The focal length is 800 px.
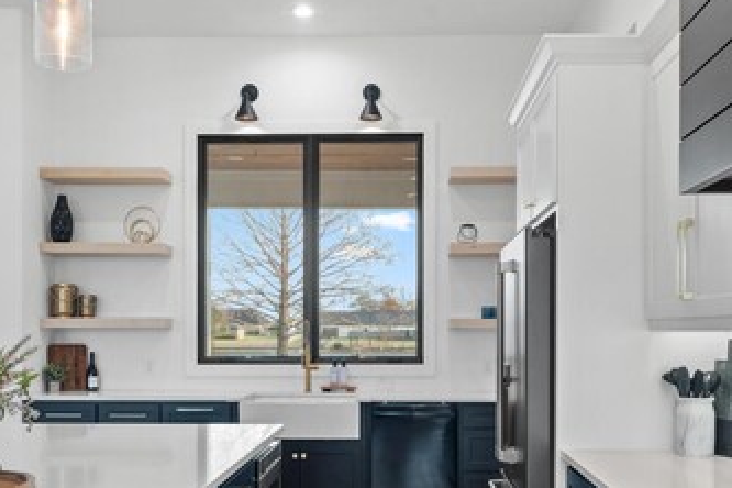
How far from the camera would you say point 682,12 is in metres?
2.19

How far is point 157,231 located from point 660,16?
4046 millimetres

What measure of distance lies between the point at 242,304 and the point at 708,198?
4.01 meters

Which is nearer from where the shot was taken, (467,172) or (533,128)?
(533,128)

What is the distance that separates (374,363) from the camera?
18.6ft

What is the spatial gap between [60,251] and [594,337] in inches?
154

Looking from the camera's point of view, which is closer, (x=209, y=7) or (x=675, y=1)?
(x=675, y=1)

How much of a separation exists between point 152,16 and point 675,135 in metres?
3.99

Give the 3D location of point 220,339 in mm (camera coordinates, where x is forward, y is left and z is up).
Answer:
(5802, 1049, -700)

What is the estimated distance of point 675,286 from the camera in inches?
102

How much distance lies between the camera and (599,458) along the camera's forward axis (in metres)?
2.69

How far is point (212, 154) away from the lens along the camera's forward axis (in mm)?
5925

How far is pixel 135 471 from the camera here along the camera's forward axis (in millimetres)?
2301

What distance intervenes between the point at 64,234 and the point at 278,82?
6.03 feet

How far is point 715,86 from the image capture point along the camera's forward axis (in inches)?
74.8

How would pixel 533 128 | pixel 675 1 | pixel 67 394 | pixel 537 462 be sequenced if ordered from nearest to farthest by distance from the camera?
1. pixel 675 1
2. pixel 537 462
3. pixel 533 128
4. pixel 67 394

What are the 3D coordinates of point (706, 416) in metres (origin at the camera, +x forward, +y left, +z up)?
(2.76, -1.20, -0.61)

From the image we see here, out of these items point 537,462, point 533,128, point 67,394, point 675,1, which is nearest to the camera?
point 675,1

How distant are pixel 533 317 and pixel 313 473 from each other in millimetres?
2647

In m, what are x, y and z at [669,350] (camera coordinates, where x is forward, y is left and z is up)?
(2.93, -1.12, -0.40)

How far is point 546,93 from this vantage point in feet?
10.6

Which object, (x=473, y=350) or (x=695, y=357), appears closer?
(x=695, y=357)

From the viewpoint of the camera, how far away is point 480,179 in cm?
551
